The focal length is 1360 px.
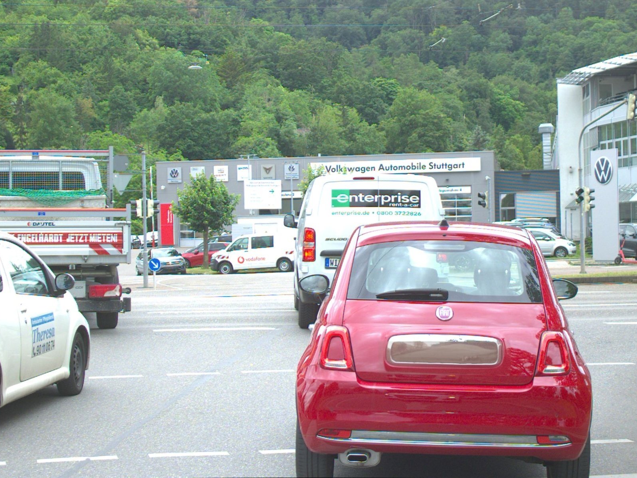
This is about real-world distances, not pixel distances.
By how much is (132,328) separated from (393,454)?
11.4 metres

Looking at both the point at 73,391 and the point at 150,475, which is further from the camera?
the point at 73,391

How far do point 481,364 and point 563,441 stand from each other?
1.85 ft

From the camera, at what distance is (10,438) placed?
9.51 metres

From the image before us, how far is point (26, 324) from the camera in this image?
9.72 meters

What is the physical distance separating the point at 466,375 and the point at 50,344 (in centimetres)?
431

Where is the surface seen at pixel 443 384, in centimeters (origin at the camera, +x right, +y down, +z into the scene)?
(62, 72, 676)

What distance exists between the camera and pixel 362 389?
22.8ft

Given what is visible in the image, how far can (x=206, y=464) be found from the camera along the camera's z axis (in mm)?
8452

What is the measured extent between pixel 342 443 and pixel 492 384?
2.65 ft

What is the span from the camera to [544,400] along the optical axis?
6849 millimetres

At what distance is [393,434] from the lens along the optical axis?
22.4 feet

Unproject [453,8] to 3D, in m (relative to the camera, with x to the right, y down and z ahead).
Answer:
(3.15, -5.33, 31.91)

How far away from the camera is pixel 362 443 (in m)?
6.85

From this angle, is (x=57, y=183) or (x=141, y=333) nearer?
(x=141, y=333)

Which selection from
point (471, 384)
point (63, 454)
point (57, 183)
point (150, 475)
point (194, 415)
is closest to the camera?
point (471, 384)

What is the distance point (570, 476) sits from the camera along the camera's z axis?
6.82m

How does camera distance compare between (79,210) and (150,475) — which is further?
(79,210)

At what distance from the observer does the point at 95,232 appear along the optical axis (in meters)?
15.9

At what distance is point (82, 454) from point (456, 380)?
2.98 m

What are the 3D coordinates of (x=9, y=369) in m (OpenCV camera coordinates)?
(-2.14, 0.90, 9.42)

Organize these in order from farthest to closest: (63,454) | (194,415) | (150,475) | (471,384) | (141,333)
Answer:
(141,333) → (194,415) → (63,454) → (150,475) → (471,384)

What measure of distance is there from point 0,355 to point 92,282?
710 centimetres
